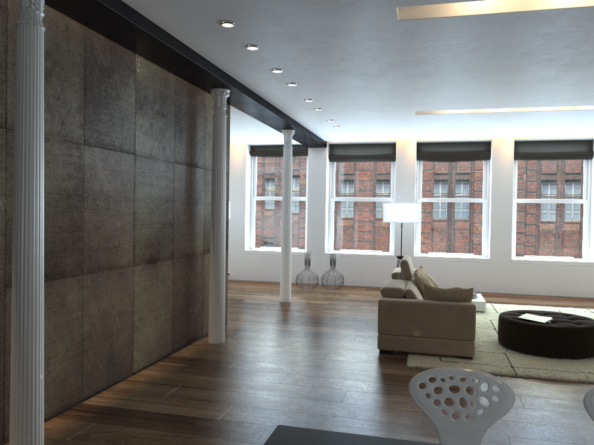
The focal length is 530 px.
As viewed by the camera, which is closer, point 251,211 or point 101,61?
point 101,61

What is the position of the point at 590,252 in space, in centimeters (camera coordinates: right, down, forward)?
(561, 56, 1012)

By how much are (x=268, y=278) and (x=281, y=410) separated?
7456 mm

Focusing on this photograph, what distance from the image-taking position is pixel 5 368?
3.36m

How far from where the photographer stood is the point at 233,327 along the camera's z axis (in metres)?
6.88

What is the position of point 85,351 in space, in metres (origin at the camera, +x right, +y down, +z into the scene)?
(-1.65, 1.01, 4.14)

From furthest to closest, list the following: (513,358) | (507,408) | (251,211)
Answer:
(251,211) > (513,358) > (507,408)

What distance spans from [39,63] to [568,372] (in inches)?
203

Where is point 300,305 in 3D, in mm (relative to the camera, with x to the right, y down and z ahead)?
(58, 1351, 8653)

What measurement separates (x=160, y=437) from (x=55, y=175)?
1.96 metres

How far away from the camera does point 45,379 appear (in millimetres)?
3716

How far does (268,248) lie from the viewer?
1180cm

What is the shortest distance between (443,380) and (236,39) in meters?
3.56

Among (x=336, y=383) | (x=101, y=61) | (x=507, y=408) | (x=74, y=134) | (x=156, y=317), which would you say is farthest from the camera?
(x=156, y=317)

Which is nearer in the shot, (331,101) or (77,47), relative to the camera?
(77,47)

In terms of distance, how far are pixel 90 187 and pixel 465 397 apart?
319 cm

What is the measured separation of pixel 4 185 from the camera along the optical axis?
3.32m

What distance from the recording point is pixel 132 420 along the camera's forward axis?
3.78 meters

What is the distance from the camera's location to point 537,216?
10.4m

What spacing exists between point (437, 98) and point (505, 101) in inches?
37.0

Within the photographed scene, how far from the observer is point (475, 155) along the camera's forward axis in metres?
10.6

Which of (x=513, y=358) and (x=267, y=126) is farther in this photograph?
(x=267, y=126)

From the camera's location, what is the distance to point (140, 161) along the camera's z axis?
4.86 metres
